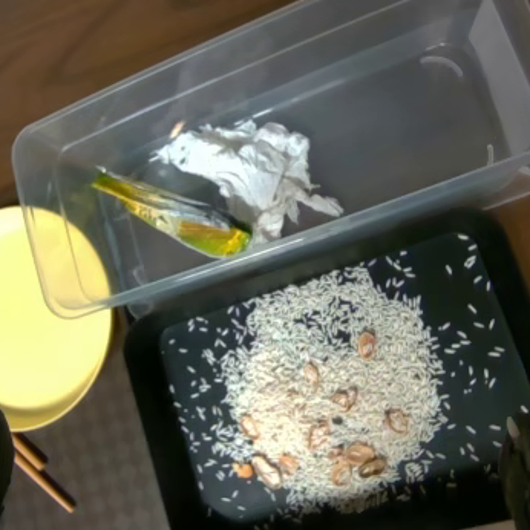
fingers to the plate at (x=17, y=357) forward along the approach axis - 28.5 centimeters
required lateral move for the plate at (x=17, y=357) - left
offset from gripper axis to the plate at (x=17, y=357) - left: 20.3 centimeters and down: 17.2 centimeters
